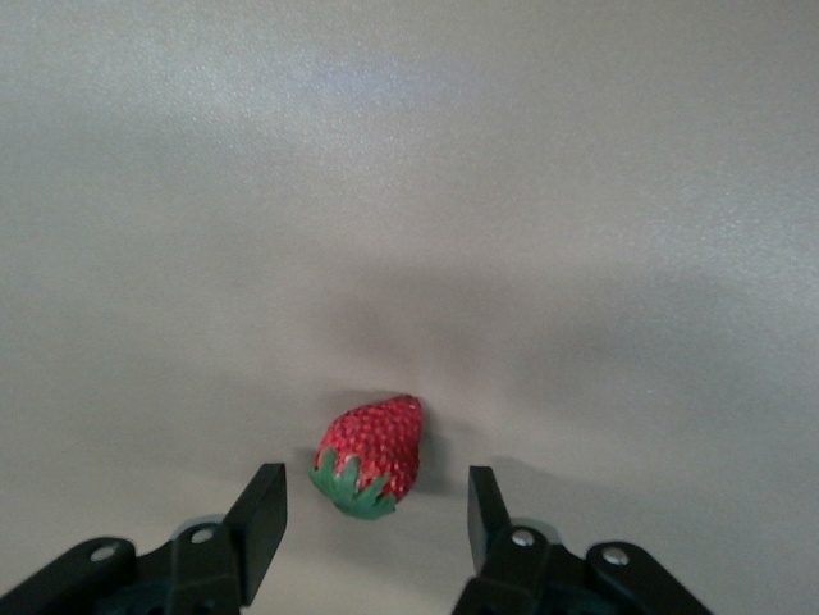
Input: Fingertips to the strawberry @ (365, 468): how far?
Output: 0.031 m
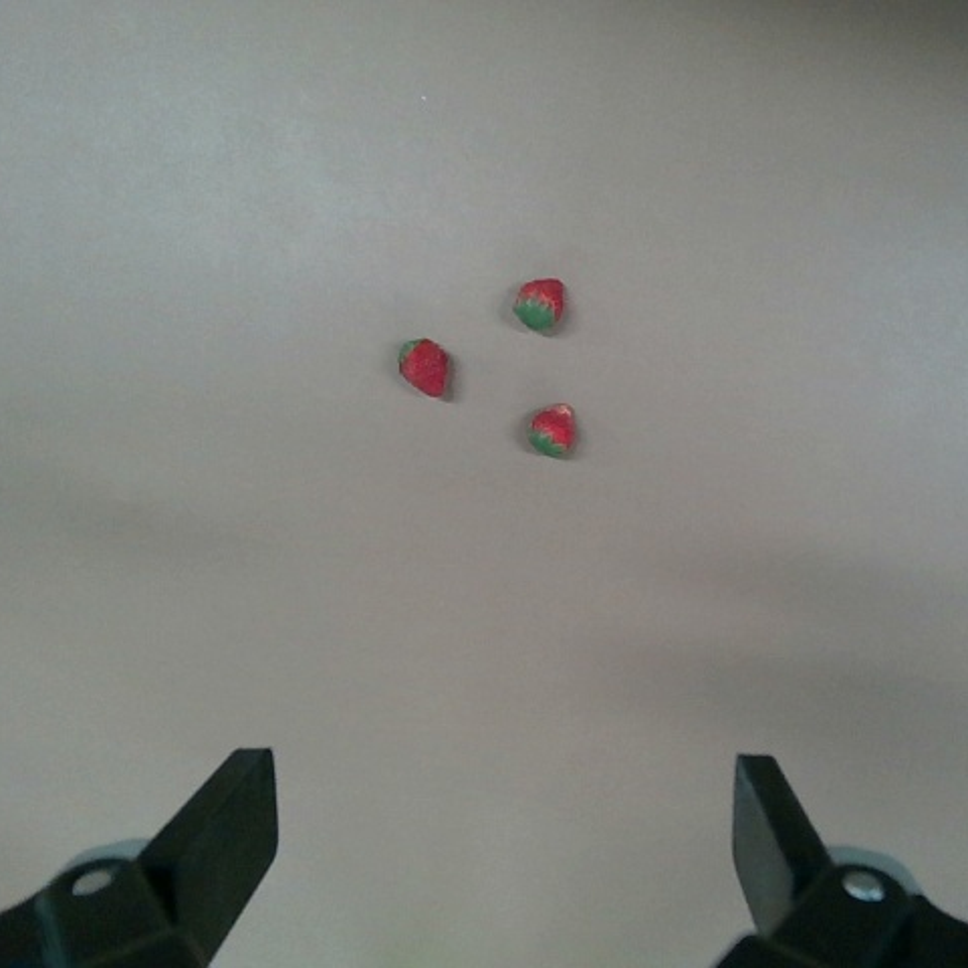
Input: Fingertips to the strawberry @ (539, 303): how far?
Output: 0.383 m
